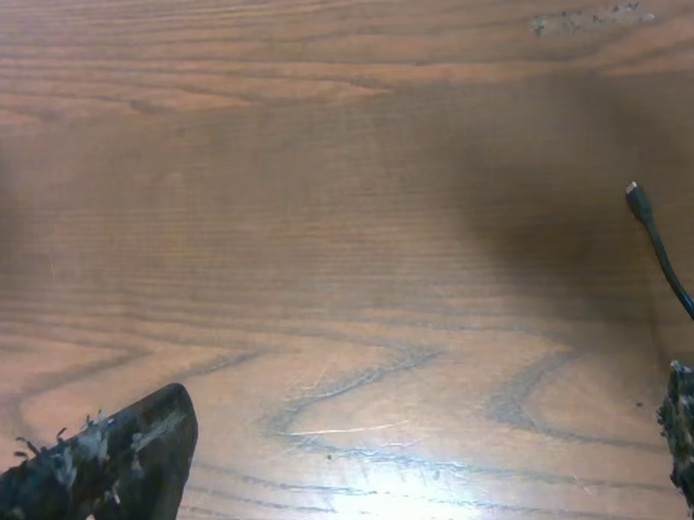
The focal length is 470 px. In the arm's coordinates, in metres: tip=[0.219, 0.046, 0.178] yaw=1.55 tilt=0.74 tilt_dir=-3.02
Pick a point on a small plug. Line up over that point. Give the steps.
Small plug: at (632, 191)
Where the gripper would land: (458, 412)
Gap right in the picture ≈ 0.109 m
Gap up in the picture ≈ 0.130 m
Picture right, in the arm's axes = (cos(yaw), sin(yaw)) = (cos(1.55), sin(1.55)) = (0.021, 1.000)
Picture up, in the arm's axes = (-sin(yaw), cos(yaw)) = (-1.000, 0.021)
Move = gap right × picture right + gap up × picture up = 0.109 × (0.021, 1.000) + 0.130 × (-1.000, 0.021) = (-0.128, 0.112) m
Goal = tip + move = (0.219, 0.046) + (-0.128, 0.112) = (0.091, 0.158) m
Distance to move = √((-0.128)² + 0.112²) = 0.170 m
Lined up before the move (within 0.02 m)? 0.170 ≥ 0.02, so no
